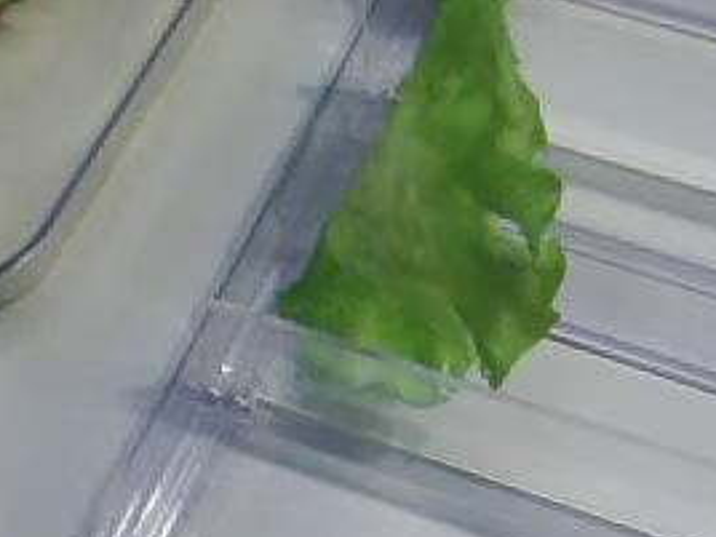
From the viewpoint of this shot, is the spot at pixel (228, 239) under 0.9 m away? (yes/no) yes
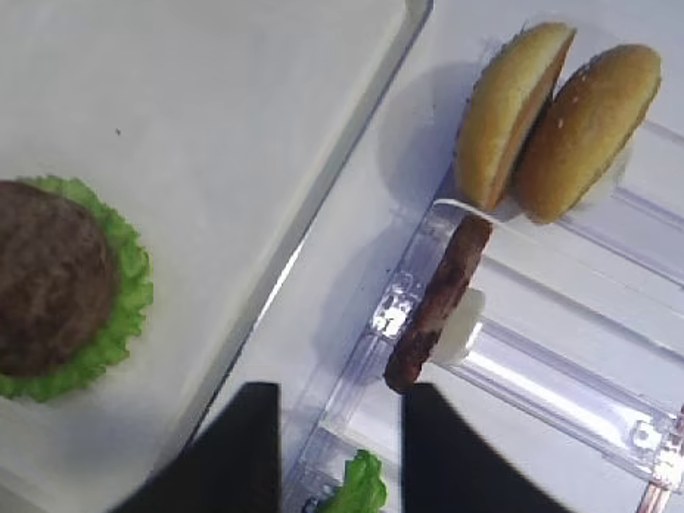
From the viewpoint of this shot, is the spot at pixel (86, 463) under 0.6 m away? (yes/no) yes
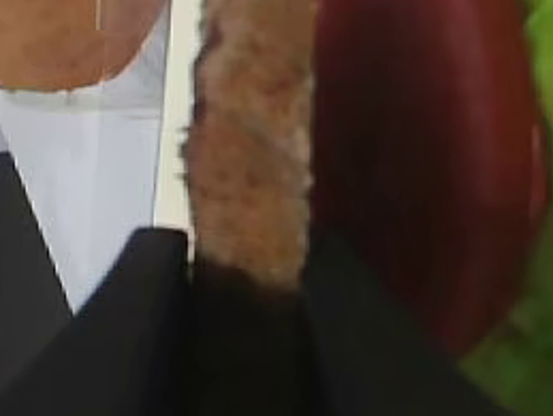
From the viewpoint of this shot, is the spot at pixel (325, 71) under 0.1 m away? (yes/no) no
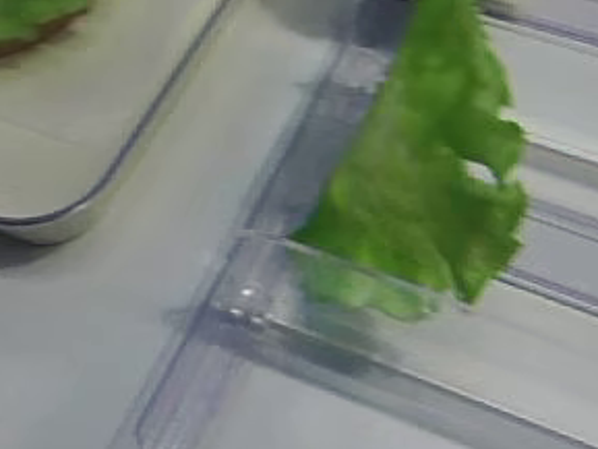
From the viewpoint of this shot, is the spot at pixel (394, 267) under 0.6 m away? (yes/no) yes
